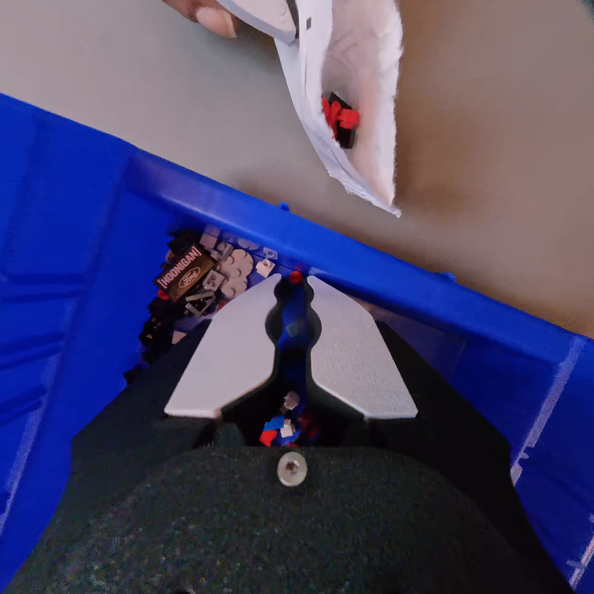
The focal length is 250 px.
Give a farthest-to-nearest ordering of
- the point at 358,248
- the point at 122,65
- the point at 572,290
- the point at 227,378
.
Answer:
1. the point at 572,290
2. the point at 122,65
3. the point at 358,248
4. the point at 227,378

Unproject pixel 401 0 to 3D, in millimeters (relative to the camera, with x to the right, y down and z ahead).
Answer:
(57, -163, 137)

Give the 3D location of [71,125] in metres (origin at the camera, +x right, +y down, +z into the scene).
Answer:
(-0.067, -0.051, 0.074)

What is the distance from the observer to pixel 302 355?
0.502 feet

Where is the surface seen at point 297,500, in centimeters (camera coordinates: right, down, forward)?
(0.0, 3.6, 4.5)

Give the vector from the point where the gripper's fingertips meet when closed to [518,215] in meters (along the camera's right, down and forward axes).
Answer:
(0.135, -0.040, 0.007)

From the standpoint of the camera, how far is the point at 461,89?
14.2 cm

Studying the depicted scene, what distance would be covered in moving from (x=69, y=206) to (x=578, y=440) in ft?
0.654

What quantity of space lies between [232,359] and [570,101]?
0.766 feet

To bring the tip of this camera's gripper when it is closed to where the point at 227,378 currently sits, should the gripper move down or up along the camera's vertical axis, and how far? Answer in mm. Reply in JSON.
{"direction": "down", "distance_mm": 33}

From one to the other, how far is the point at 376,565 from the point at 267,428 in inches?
4.56

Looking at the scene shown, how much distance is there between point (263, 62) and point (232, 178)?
0.211ft

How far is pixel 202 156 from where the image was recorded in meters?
0.140

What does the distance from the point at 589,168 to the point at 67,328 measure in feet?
0.932

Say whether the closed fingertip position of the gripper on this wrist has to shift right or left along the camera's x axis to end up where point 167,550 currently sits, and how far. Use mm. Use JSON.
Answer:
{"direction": "left", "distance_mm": 19}

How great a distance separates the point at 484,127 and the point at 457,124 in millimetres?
16

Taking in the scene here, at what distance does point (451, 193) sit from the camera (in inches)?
5.83

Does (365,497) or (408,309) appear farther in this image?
(408,309)

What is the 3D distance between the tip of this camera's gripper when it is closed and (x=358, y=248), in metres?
0.051

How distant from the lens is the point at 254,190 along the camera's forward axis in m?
0.144

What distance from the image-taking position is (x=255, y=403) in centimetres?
6.7

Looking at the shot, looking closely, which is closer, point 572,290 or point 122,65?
point 122,65

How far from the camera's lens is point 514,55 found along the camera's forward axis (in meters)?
0.142

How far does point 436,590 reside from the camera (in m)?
0.036

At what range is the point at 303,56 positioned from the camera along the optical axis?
0.235 ft

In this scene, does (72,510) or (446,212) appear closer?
(72,510)

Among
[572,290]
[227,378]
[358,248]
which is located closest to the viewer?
[227,378]
